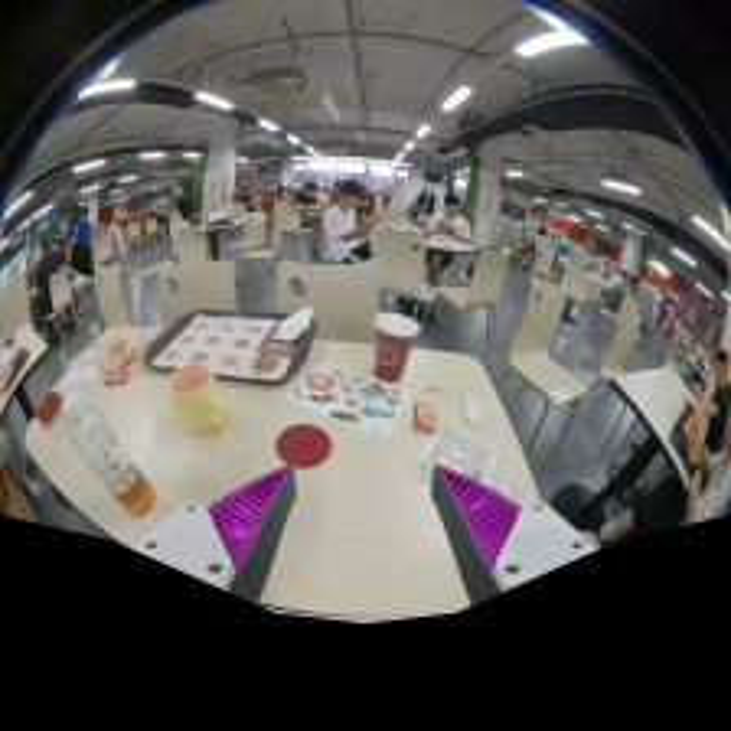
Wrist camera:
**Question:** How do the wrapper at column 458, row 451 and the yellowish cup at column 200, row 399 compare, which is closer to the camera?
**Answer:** Looks like the yellowish cup.

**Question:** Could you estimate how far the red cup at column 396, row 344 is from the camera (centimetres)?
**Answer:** About 54.8 centimetres.

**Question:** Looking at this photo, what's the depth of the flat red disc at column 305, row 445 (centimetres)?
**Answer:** Depth: 44.4 centimetres.

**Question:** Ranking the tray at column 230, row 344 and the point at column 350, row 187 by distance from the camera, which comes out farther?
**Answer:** The point at column 350, row 187 is more distant.

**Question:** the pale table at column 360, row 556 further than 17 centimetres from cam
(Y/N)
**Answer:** Y.

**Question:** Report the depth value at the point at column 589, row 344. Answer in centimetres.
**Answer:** Roughly 291.4 centimetres.

